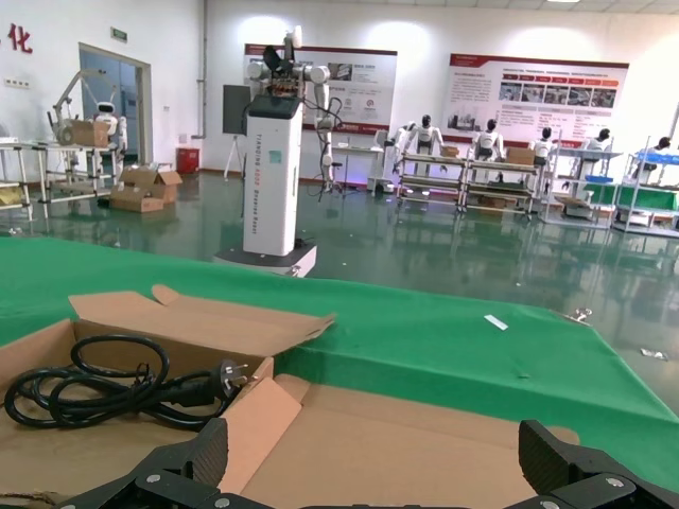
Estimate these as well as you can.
Prompt: Compute the depth of the surface at (609, 128) in camera coordinates. [centimeters] Format: JSON
Response: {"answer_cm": 589}

Prompt: Compute the depth of the surface at (491, 85) in camera coordinates. [centimeters] Format: JSON
Response: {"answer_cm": 606}

Prompt: Compute the depth of the surface at (657, 117) in camera coordinates. [centimeters] Format: JSON
Response: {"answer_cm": 571}

